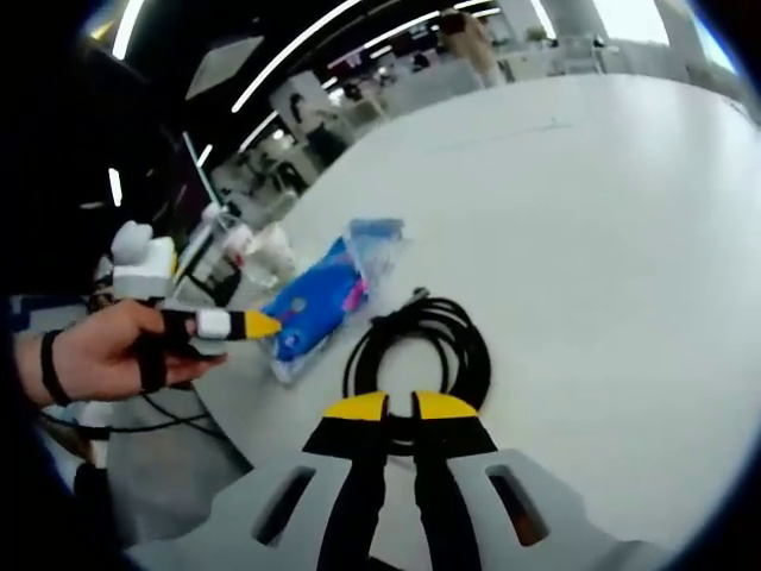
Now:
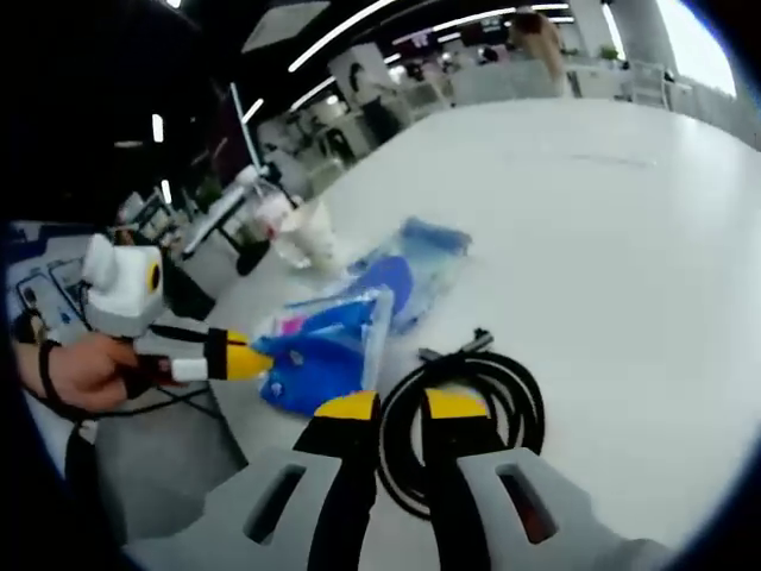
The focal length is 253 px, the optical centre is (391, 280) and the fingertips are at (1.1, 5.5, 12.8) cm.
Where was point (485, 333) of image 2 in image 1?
[422, 289]
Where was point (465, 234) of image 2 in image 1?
[397, 220]
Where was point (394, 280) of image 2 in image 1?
[344, 272]
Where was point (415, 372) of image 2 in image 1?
[368, 334]
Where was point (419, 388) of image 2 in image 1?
[373, 345]
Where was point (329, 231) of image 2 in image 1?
[288, 246]
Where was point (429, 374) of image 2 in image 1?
[380, 333]
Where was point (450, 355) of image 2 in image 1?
[394, 312]
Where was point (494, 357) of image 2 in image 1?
[434, 303]
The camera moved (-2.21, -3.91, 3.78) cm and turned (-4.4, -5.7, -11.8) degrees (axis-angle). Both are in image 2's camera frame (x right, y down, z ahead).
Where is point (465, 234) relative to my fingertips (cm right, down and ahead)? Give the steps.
Same point in image 1: (397, 220)
Lens distortion: small
Without the rotation = (397, 220) rotated by (4.4, 5.7, 11.8) degrees = (437, 204)
Shift in y = 204 - 234 = -30 px
Pixels from centre = 204 - 280 = -76 px
Depth = (focal length · move down - pixels from centre · move ahead) / shift = (253 · (-3.91) - (-76) · 3.78) / (-30) = (-989.23 - (-287.28)) / (-30) = -701.95 / (-30) = 23.4 cm
Right of the camera ≈ 7.2 cm
Down from the camera ≈ -4.4 cm
Offset = (right, down, depth) - fingertips = (7.2, -4.4, 23.4) - (1.1, 5.5, 12.8) = (6.1, -9.9, 10.6) cm
If I closed now, would that point be between the fingertips? no
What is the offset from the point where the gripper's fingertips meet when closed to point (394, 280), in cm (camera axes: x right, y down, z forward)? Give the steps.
Same point in image 1: (344, 272)
Lens distortion: small
Without the rotation = (344, 272) rotated by (4.4, 5.7, 11.8) degrees = (374, 246)
Shift in y = 246 - 280 = -34 px
Pixels from centre = 246 - 280 = -34 px
Depth = (focal length · move down - pixels from centre · move ahead) / shift = (253 · (-3.91) - (-34) · 3.78) / (-34) = (-989.23 - (-128.52)) / (-34) = -860.71 / (-34) = 25.3 cm
Right of the camera = (x - centre x) · depth / focal length = (394 - 391) · 25.3 / 253 = 0.3 cm
Down from the camera = (y - centre y) · depth / focal length = (280 - 280) · 25.3 / 253 = 0.0 cm
Offset = (right, down, depth) - fingertips = (0.3, 0.0, 25.3) - (1.1, 5.5, 12.8) = (-0.8, -5.5, 12.5) cm
If I closed now, would that point be between the fingertips? no
